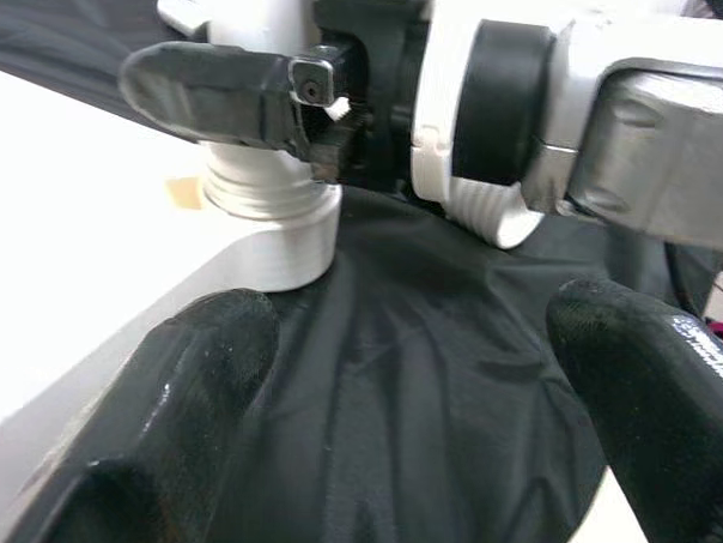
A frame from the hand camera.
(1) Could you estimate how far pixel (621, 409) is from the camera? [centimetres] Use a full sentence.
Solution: Seen from the camera, pixel (621, 409) lies at a depth of 7.2 cm.
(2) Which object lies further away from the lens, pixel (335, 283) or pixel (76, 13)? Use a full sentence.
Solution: Between pixel (335, 283) and pixel (76, 13), the one lying at greater depth is pixel (76, 13).
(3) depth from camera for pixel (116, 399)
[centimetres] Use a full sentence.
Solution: The range from the camera to pixel (116, 399) is 6.2 cm.
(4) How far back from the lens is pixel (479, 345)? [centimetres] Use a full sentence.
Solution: The camera is separated from pixel (479, 345) by 17.6 cm.
